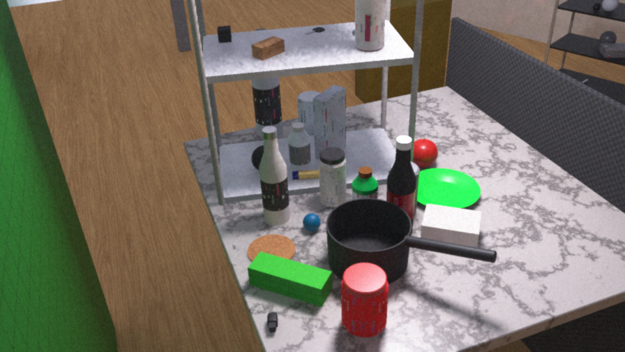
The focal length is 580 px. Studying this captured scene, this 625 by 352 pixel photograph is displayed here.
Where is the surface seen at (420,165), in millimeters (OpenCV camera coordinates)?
(273, -26, 1466)

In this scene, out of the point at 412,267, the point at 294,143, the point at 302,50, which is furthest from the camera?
the point at 294,143

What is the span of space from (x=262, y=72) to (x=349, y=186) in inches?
14.53

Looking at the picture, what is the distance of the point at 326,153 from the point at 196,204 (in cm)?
129.1

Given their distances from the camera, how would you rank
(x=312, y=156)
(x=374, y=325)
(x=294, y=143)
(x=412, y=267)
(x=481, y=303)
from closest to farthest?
(x=374, y=325)
(x=481, y=303)
(x=412, y=267)
(x=294, y=143)
(x=312, y=156)

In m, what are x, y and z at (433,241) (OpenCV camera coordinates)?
(0.227, 0.122, 1.085)

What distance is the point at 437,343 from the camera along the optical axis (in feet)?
3.331

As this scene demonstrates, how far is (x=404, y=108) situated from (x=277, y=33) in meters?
0.529

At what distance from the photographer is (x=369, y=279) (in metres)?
0.995

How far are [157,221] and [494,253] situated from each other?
166.4 cm

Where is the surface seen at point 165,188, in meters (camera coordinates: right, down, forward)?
(-0.654, 0.057, 2.577)

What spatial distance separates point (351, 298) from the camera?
0.986 metres

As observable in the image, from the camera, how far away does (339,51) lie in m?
1.294

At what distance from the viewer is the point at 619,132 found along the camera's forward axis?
1.259 m

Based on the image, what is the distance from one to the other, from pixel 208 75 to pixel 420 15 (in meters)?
0.457

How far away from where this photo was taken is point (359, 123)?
1692 mm

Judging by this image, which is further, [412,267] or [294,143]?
[294,143]

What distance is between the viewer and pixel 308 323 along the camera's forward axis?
1.065m

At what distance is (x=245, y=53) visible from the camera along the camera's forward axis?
130.4cm

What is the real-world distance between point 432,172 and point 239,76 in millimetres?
542

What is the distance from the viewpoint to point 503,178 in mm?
1430

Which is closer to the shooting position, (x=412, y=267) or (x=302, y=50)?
(x=412, y=267)
